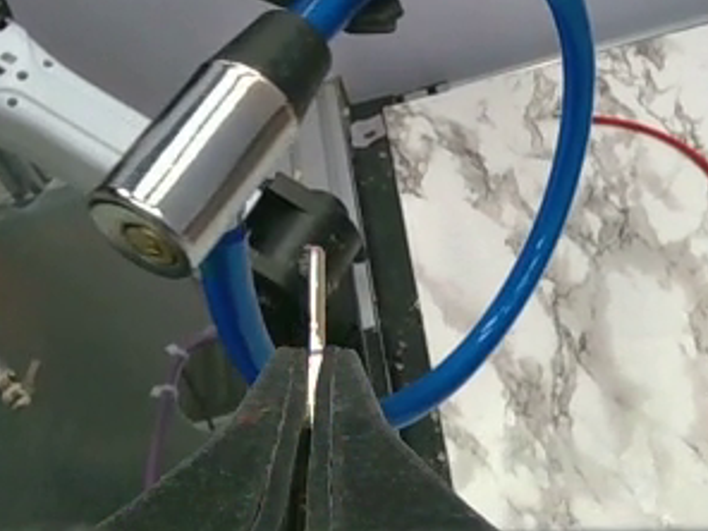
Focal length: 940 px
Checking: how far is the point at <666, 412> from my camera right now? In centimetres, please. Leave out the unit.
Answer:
57.3
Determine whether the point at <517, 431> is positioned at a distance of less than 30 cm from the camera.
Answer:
No
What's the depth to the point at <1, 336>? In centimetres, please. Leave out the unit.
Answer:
75.5
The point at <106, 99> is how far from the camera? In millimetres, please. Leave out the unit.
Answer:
565
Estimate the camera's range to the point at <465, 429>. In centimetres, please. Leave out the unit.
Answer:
60.0
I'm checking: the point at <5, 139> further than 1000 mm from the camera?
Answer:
No
